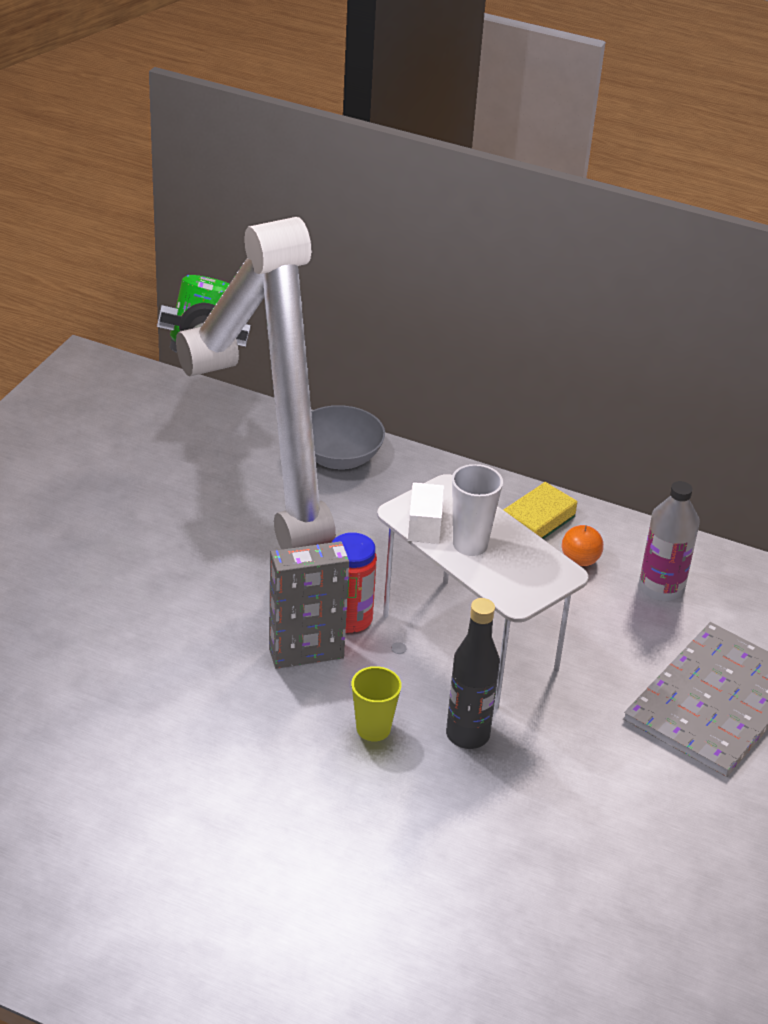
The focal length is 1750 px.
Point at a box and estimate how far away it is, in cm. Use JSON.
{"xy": [425, 513], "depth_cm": 234.3}
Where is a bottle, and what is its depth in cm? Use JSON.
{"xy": [670, 545], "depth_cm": 251.4}
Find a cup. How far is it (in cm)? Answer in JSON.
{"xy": [375, 701], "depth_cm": 227.5}
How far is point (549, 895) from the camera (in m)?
2.153
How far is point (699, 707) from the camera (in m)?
2.397
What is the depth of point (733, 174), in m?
4.986
